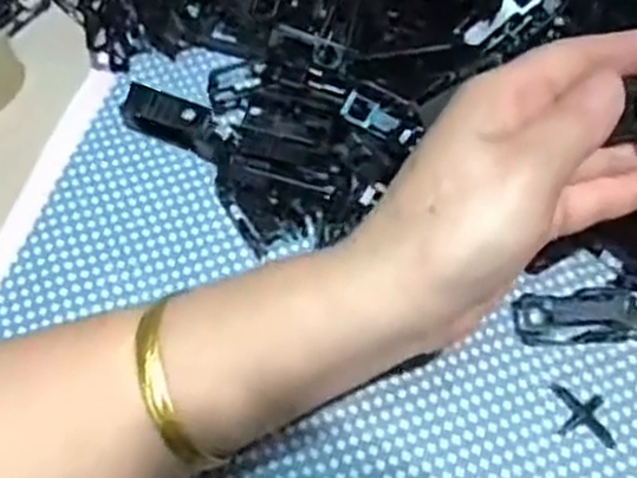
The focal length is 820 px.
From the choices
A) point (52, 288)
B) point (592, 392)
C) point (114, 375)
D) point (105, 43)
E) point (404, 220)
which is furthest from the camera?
point (105, 43)

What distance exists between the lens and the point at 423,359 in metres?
0.307

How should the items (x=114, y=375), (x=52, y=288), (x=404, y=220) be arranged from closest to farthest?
(x=404, y=220) < (x=114, y=375) < (x=52, y=288)

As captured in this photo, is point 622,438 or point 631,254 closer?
point 622,438

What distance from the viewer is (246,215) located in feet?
1.124

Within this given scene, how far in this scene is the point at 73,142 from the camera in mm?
371

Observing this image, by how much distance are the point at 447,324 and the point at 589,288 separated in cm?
10.1

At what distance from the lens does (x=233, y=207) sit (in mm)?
349

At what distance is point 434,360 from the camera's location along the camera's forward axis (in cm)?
30.7

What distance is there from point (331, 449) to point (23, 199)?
16.9cm

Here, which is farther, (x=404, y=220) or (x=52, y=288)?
(x=52, y=288)

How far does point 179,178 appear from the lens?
0.358m

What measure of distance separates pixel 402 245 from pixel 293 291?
0.036 metres

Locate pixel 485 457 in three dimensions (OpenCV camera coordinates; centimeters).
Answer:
(5.9, 7.7, 28.9)

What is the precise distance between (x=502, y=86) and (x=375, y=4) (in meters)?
0.121

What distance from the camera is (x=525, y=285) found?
319 millimetres

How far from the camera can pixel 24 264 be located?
13.44 inches

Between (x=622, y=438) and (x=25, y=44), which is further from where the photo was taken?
(x=25, y=44)

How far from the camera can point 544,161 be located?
0.233m

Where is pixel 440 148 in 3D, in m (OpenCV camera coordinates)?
(0.035, -0.026, 0.236)

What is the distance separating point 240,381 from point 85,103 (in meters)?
0.194

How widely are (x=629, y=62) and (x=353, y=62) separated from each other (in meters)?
0.122

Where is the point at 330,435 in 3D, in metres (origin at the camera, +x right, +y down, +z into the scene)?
(0.004, 0.071, 0.297)
